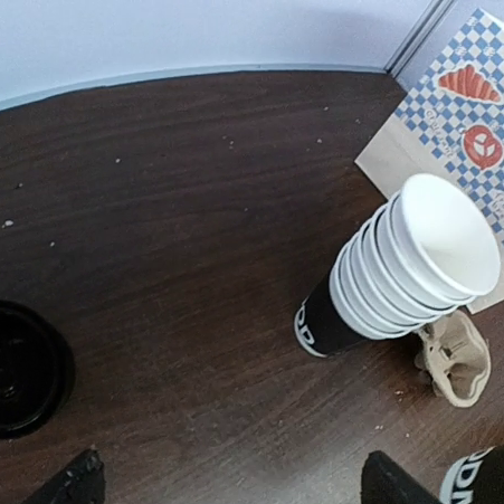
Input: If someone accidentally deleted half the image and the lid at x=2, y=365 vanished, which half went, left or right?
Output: Left.
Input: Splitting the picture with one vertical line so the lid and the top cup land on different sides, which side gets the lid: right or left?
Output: Left.
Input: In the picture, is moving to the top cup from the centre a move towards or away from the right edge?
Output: Towards.
